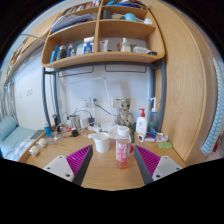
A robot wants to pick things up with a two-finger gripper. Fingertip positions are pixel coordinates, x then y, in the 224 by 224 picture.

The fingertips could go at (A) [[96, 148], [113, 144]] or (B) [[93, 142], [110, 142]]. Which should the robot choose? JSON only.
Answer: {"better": "B", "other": "slips"}

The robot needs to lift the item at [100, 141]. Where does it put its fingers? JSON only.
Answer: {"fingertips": [[93, 141], [110, 139]]}

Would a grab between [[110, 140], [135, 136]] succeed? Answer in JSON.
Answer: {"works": true}

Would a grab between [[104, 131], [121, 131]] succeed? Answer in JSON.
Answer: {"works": false, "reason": "slips"}

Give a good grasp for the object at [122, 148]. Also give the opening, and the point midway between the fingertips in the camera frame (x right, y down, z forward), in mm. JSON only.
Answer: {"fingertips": [[113, 139], [131, 135]], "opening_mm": 65, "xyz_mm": [35, 87, 290]}

